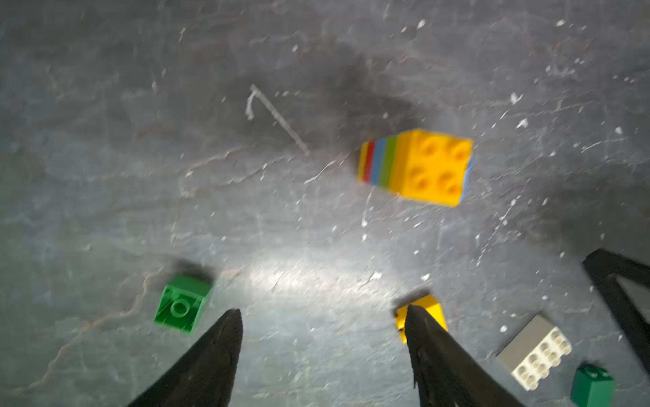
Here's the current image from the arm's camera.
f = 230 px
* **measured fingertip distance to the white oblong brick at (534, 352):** 11 inches.
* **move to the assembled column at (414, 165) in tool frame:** Right by 2 inches; up by 2 inches; forward by 2 inches.
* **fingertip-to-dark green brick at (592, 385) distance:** 14 inches.
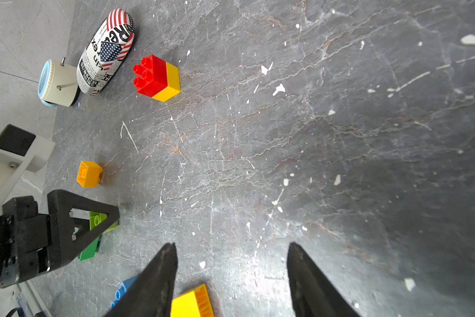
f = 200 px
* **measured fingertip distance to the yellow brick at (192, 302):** 5 inches.
